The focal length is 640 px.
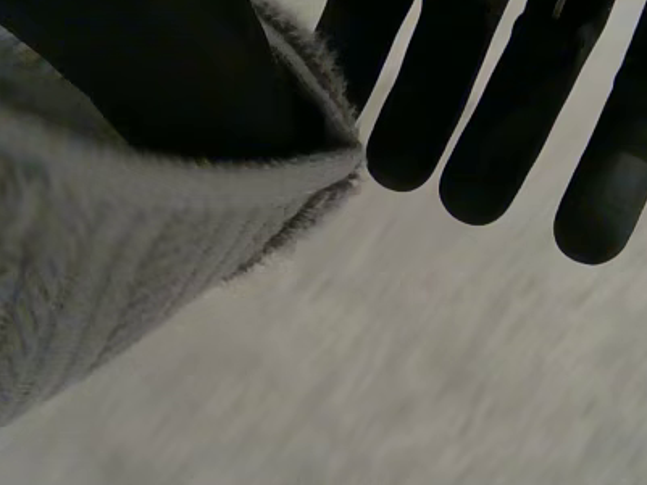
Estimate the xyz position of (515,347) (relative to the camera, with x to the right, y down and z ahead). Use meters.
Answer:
(0.127, 0.069, 0.410)

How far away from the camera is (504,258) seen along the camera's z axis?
407 millimetres

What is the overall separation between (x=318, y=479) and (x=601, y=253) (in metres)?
0.377

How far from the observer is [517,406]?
1.352 feet

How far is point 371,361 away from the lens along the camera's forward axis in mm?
433

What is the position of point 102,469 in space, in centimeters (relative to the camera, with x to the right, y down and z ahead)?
(-16.3, 16.9, 49.2)

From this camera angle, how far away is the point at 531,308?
405mm

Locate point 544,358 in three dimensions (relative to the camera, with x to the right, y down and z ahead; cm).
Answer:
(14.5, 7.7, 40.5)

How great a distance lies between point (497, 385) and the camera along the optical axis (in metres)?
0.415

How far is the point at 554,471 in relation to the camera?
1.342 ft

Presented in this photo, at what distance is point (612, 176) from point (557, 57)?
27 mm

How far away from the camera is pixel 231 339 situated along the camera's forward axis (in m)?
0.456

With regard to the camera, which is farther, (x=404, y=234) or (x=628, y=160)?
(x=404, y=234)

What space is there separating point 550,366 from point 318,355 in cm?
15.6

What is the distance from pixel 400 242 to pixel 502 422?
13.9 cm

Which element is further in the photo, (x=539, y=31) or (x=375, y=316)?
(x=375, y=316)

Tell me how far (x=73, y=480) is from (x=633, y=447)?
0.405 metres

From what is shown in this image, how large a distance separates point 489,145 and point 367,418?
34.2 centimetres

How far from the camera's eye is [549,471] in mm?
410

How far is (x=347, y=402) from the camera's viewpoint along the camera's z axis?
1.441 feet
